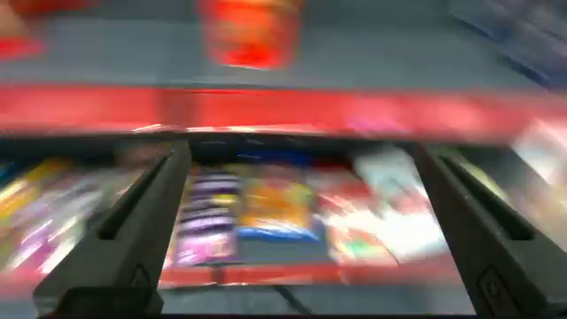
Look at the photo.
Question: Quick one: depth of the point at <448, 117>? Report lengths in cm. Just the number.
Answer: 33.8

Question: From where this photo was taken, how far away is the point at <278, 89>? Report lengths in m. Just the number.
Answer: 0.307

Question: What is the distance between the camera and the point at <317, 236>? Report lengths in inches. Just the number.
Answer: 23.9

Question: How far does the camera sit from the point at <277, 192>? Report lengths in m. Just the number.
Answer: 0.641

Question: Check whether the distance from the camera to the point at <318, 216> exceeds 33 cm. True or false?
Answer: True.

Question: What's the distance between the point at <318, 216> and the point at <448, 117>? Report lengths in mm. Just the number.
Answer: 361

